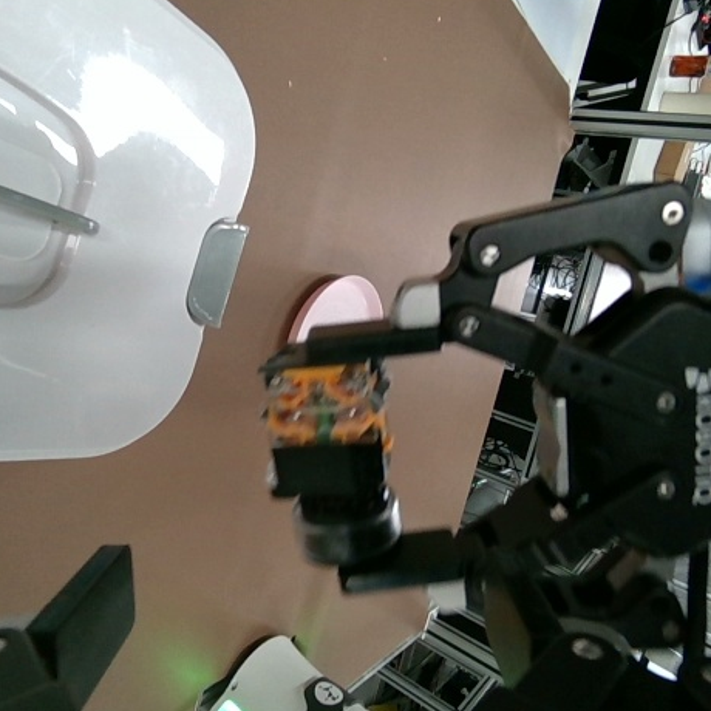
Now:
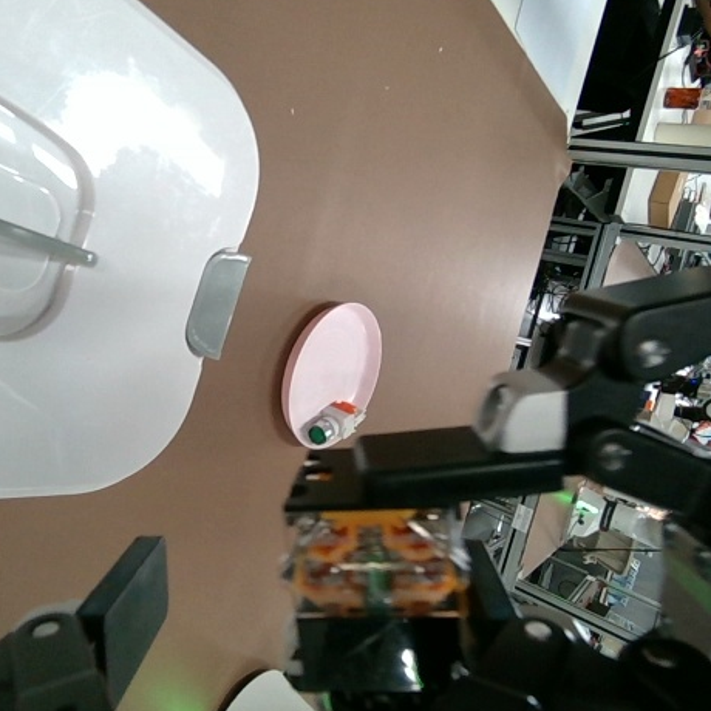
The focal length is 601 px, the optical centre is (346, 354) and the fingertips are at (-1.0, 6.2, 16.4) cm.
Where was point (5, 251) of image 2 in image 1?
[9, 220]
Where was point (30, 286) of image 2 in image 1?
[34, 255]
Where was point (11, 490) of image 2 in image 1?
[20, 450]
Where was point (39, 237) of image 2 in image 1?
[41, 204]
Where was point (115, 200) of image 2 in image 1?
[114, 170]
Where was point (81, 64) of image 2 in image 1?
[78, 35]
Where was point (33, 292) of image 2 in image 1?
[37, 261]
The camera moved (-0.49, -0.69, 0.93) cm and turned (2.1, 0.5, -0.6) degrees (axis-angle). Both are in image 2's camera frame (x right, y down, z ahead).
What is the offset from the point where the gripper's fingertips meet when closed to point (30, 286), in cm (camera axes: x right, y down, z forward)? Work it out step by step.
Same point in image 1: (34, 255)
Lens distortion: small, but there's too little parallax to triangulate reliably
Depth by eye ≈ 25.9 cm
Right of the camera ≈ -13.8 cm
Down from the camera ≈ -2.9 cm
Offset = (right, down, depth) − fingertips = (-13.8, -2.9, 25.9) − (-1.0, 6.2, 16.4) = (-12.8, -9.1, 9.5) cm
Between the fingers? no
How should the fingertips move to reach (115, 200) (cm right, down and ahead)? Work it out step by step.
Same point in image 1: (114, 170)
Lens distortion: small
Without the rotation = (114, 170) rotated by (-2.1, -0.5, 0.6) degrees = (112, 191)
Disparity in y = 191 − 200 = -9 px, too small to triangulate
Depth by eye ≈ 28.1 cm
Right of the camera = (x − centre x) × depth / focal length = (115 − 346) × 28.1 / 601 = -10.8 cm
Down from the camera = (y − centre y) × depth / focal length = (200 − 354) × 28.1 / 601 = -7.2 cm
Offset = (right, down, depth) − fingertips = (-10.8, -7.2, 28.1) − (-1.0, 6.2, 16.4) = (-9.8, -13.4, 11.7) cm
Between the fingers? no
